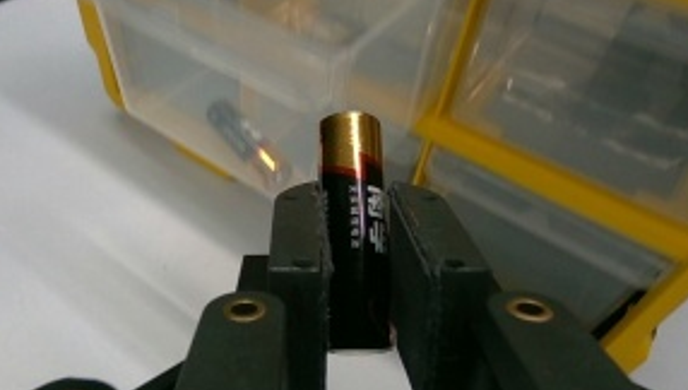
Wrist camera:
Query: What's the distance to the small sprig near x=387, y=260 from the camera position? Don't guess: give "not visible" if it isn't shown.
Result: not visible
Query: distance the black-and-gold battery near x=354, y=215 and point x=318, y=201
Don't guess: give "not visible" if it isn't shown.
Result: 7 mm
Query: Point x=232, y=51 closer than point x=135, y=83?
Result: Yes
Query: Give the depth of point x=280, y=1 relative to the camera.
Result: 232 mm
